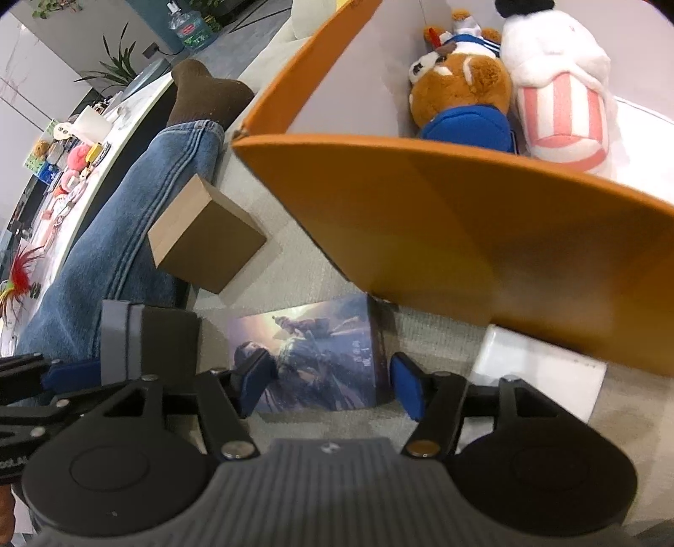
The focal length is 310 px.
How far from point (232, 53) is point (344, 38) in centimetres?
206.8

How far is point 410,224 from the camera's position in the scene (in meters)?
0.076

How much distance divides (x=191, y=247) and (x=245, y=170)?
11.5cm

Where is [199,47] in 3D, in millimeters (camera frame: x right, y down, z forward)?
(-1076, -1906, 1846)

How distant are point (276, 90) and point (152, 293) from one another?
19.6 centimetres

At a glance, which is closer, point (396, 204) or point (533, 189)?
point (533, 189)

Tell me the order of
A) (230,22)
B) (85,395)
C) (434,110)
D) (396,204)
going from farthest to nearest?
(230,22) → (434,110) → (85,395) → (396,204)

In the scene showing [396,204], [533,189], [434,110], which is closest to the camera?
[533,189]

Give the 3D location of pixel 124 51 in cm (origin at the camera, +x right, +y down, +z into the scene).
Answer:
(-143.8, -160.2, 135.4)

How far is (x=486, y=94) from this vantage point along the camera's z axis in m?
0.123

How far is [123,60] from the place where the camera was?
1.357 metres

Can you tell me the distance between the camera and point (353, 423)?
156 mm

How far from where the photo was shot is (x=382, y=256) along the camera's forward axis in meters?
0.105

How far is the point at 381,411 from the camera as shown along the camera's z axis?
152mm

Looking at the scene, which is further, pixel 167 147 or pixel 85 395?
pixel 167 147

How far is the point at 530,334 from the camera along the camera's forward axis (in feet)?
0.383

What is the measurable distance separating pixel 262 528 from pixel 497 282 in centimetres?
8.6

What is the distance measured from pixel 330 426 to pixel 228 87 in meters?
0.385

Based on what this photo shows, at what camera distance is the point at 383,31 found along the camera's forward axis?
0.115 metres

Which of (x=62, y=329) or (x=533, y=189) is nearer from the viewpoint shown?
(x=533, y=189)

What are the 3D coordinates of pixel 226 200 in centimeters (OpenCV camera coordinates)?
(-7.4, -5.8, 20.6)

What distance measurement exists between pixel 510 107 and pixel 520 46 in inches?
1.58

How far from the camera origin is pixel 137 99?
652mm
